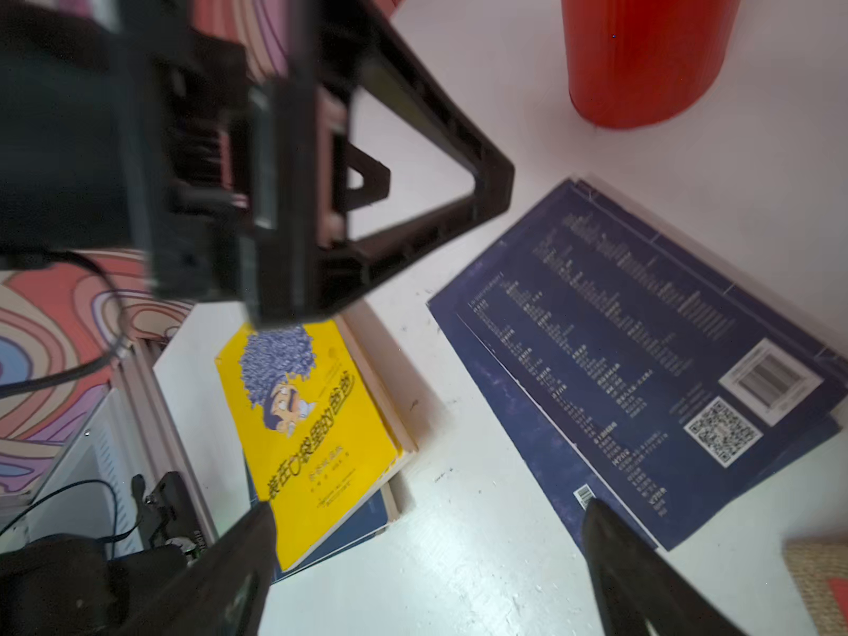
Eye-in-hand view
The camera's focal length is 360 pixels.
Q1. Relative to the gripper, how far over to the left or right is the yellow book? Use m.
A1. Left: 0.092m.

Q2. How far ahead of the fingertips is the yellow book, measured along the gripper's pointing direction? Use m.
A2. Approx. 0.151m.

